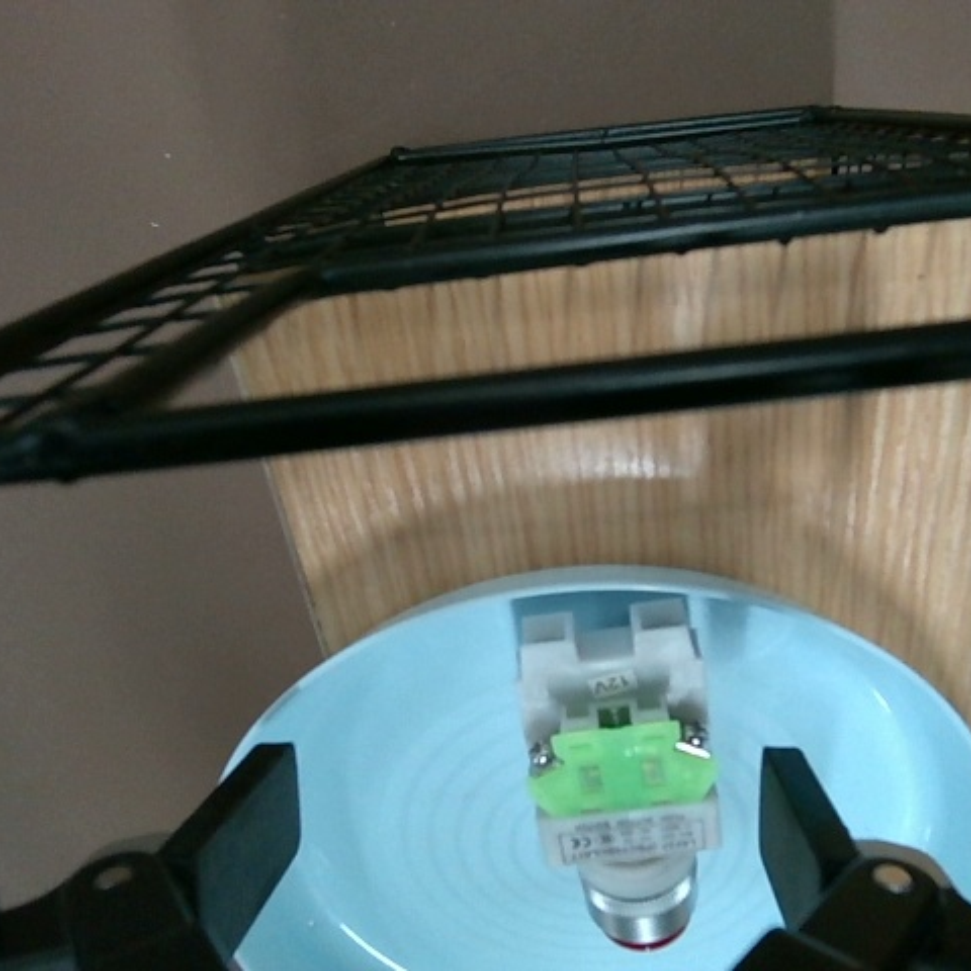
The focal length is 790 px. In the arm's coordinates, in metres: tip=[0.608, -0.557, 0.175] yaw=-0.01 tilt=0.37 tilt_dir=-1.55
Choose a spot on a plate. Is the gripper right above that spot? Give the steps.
Plate: at (389, 812)
Spot straight below the gripper: (529, 790)
Offset right in the picture: about -0.037 m
Offset up in the picture: about -0.028 m
Picture right, in the arm's axes = (cos(yaw), sin(yaw)) = (cos(-0.01), sin(-0.01)) = (1.000, -0.010)
Picture up, in the arm's axes = (-sin(yaw), cos(yaw)) = (0.010, 1.000)
Move = offset right * picture right + offset up * picture up = -0.037 * (1.000, -0.010) + (-0.028) * (0.010, 1.000) = (-0.037, -0.028) m
Target = tip + move = (0.608, -0.557) + (-0.037, -0.028) = (0.571, -0.585) m
Distance to move = sqrt((-0.037)^2 + (-0.028)^2) = 0.046 m
Lined up (within 0.02 m)? 0.046 >= 0.02, so no
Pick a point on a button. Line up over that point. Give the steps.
Button: at (613, 777)
Spot straight below the gripper: (529, 790)
Offset right in the picture: about 0.018 m
Offset up in the picture: about 0.010 m
Picture right, in the arm's axes = (cos(yaw), sin(yaw)) = (cos(-0.01), sin(-0.01)) = (1.000, -0.010)
Picture up, in the arm's axes = (-sin(yaw), cos(yaw)) = (0.010, 1.000)
Move = offset right * picture right + offset up * picture up = 0.018 * (1.000, -0.010) + 0.010 * (0.010, 1.000) = (0.018, 0.010) m
Target = tip + move = (0.608, -0.557) + (0.018, 0.010) = (0.626, -0.547) m
Distance to move = sqrt(0.018^2 + 0.010^2) = 0.021 m
Lined up before the move (within 0.02 m)? 0.021 >= 0.02, so no
